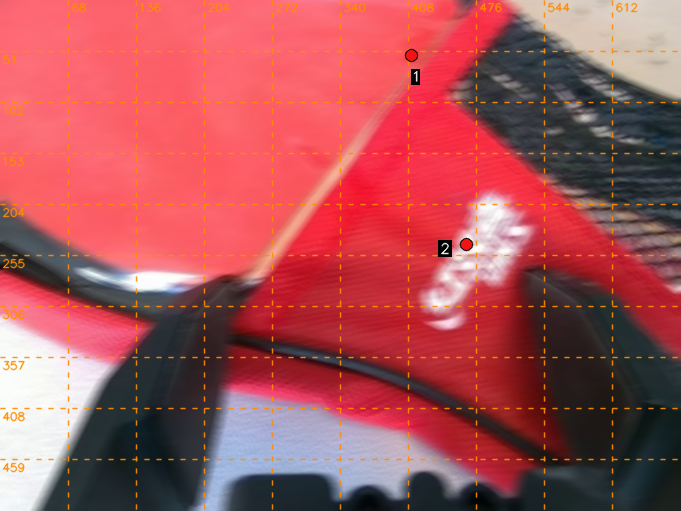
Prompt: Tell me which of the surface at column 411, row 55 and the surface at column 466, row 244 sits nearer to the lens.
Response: the surface at column 466, row 244

